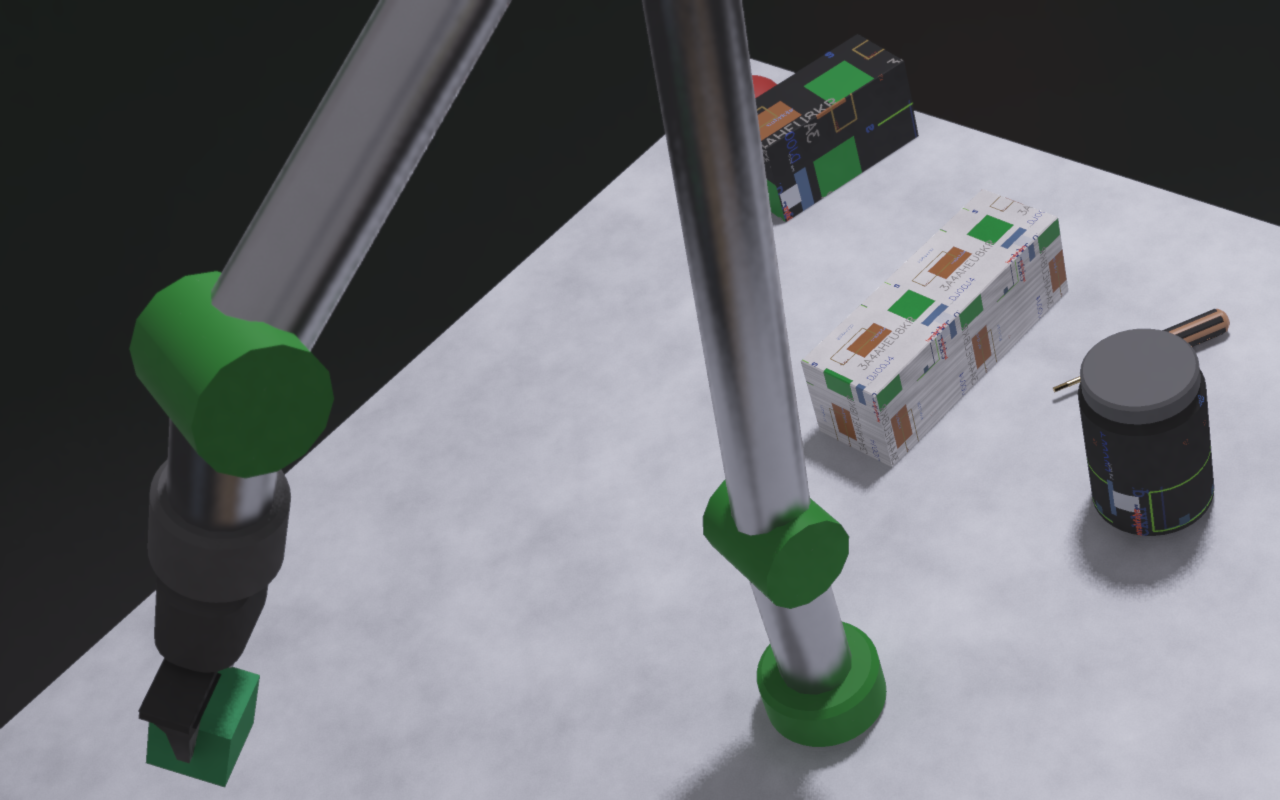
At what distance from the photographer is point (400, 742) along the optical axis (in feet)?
4.119

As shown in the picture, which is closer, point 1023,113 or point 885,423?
point 885,423

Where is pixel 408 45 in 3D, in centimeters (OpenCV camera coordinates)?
(-8.7, -13.3, 74.1)

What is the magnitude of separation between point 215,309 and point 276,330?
2.5 cm

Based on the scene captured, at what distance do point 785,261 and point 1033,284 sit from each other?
21.1 centimetres

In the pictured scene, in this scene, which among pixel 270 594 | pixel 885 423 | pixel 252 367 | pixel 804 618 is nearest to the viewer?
pixel 252 367

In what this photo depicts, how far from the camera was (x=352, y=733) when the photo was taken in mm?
1271

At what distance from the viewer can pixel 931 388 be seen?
1310 millimetres

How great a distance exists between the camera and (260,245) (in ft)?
2.416

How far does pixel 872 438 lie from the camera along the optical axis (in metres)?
1.306

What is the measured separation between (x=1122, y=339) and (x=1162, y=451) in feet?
0.237

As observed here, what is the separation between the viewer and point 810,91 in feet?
4.933

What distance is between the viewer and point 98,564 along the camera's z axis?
2.352 meters

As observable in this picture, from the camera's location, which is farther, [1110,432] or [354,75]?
[1110,432]

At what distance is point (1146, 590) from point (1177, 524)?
0.154 feet

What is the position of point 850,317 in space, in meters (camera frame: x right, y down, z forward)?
(0.141, -0.055, 1.323)

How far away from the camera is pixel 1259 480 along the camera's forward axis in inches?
48.37
